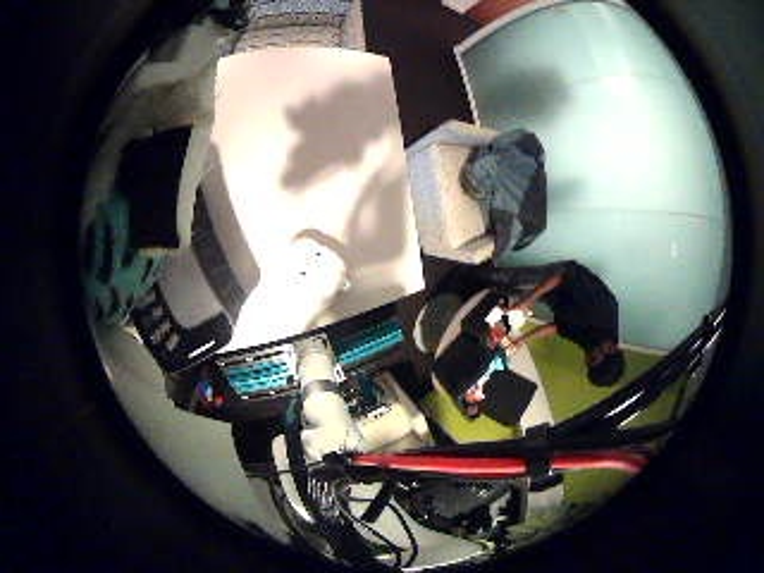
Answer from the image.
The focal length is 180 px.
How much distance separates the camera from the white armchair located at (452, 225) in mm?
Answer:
Looking through the camera, the white armchair located at (452, 225) is about 1036 mm away.
